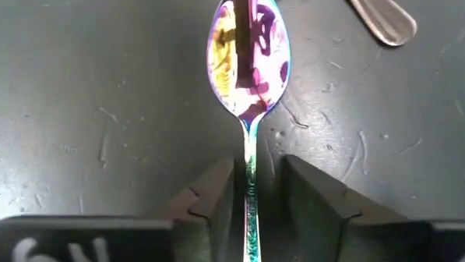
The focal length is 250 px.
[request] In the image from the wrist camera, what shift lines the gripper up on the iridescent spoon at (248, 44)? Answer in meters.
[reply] Translate 0.006 metres left and 0.050 metres up.
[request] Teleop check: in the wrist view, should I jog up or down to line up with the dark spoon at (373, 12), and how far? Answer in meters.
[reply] Roughly 0.061 metres up.
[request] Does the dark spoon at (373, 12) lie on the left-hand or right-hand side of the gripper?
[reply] Right, as far as I can tell.
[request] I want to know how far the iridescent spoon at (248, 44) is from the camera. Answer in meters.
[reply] Approximately 0.091 metres.
